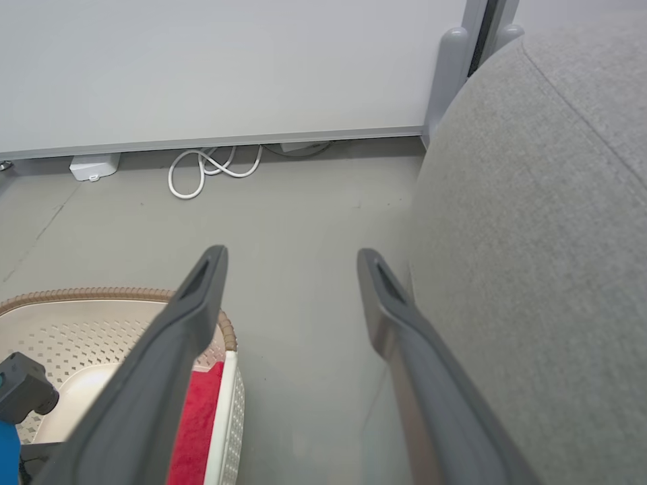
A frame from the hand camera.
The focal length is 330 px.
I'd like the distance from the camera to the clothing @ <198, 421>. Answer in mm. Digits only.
299
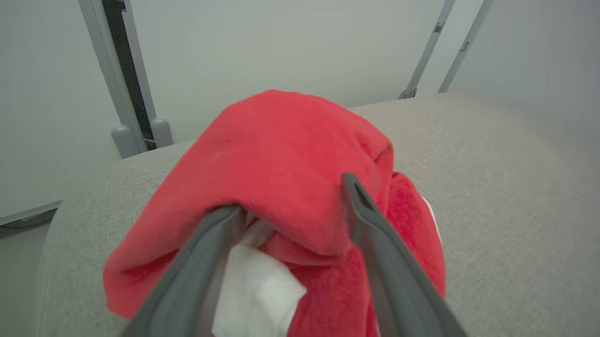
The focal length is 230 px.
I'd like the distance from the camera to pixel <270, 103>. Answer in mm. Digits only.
136
